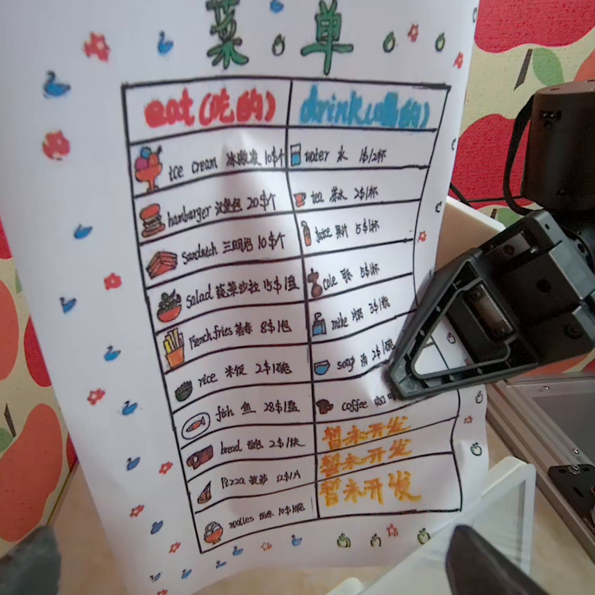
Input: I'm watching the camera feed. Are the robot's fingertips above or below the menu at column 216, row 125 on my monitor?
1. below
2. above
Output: 1
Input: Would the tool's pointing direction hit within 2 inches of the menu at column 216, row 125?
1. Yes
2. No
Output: 2
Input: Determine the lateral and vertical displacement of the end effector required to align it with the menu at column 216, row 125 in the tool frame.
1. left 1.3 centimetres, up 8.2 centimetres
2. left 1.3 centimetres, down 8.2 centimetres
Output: 1
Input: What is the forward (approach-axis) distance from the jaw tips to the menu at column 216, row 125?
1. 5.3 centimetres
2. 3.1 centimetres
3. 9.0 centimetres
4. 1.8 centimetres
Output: 3
